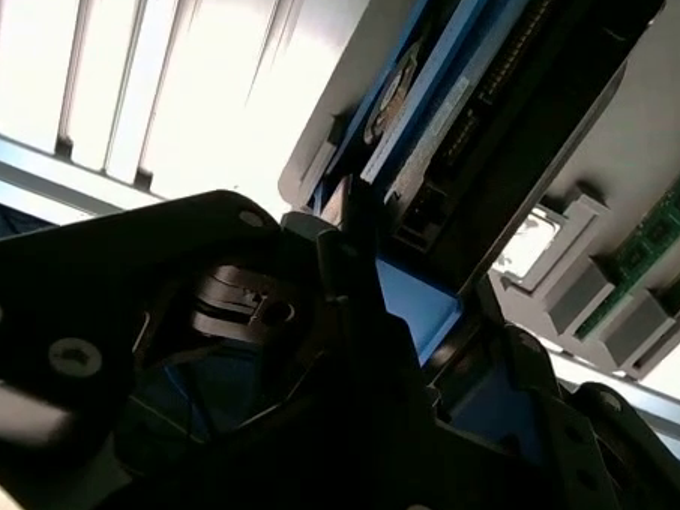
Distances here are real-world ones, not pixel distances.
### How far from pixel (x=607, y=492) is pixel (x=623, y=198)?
~216 mm

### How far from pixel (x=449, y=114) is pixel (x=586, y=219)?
~161 mm

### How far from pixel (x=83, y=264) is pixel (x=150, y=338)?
~17 mm

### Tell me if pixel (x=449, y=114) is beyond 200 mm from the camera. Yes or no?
no

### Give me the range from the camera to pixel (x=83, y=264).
~83 mm

